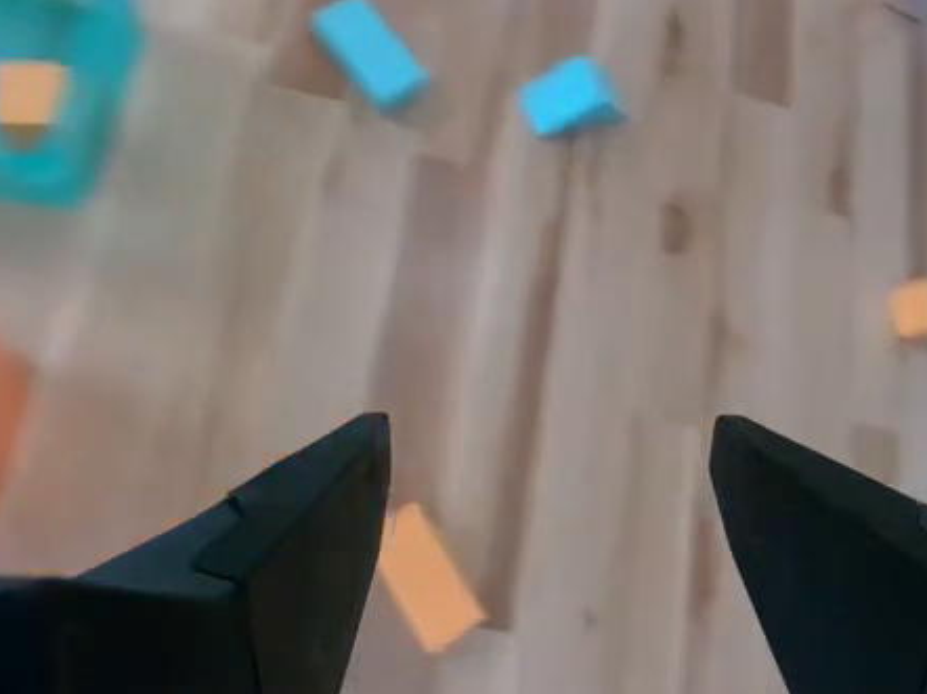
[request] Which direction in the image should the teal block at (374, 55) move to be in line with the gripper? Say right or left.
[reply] right
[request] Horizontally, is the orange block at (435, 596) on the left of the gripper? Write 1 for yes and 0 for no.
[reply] 1
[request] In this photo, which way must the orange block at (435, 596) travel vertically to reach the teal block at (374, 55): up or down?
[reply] up
